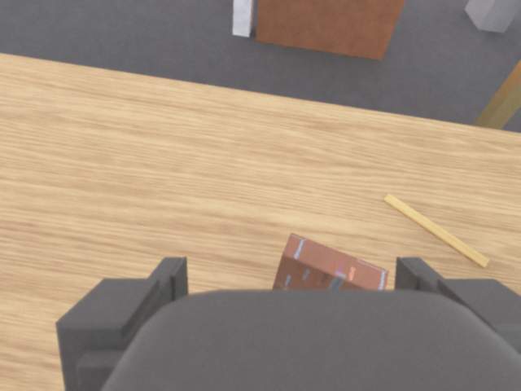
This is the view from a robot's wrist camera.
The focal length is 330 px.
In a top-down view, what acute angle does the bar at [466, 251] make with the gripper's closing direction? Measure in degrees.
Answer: 43°
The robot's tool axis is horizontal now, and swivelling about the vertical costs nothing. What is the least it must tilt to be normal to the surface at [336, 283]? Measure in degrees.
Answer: 0°
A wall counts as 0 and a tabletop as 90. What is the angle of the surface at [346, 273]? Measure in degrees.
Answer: 89°
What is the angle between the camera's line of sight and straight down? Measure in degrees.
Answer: 40°
